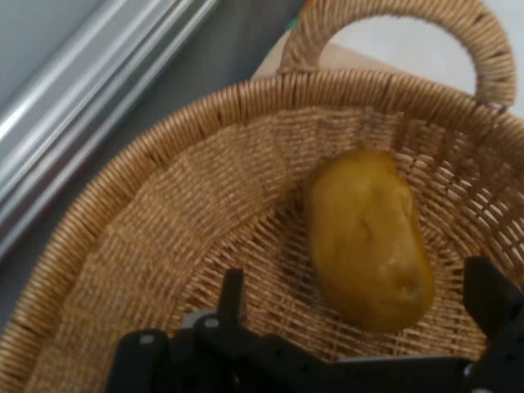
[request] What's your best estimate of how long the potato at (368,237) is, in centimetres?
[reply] 9.2 centimetres
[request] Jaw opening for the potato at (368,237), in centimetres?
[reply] 5.4 centimetres
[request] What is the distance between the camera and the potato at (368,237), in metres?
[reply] 0.235 metres
